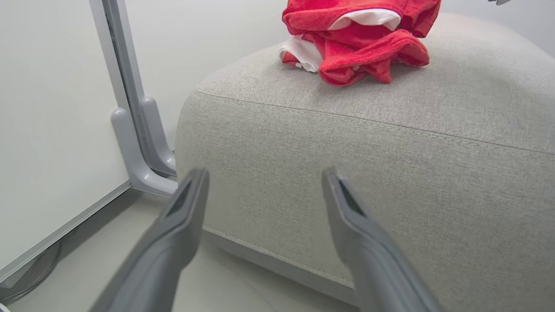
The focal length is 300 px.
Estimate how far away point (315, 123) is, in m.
0.324
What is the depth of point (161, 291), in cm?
6.7
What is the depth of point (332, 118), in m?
0.319
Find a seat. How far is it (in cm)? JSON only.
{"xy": [431, 158], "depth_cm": 27.6}
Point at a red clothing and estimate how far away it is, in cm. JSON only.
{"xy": [365, 26], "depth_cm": 31.7}
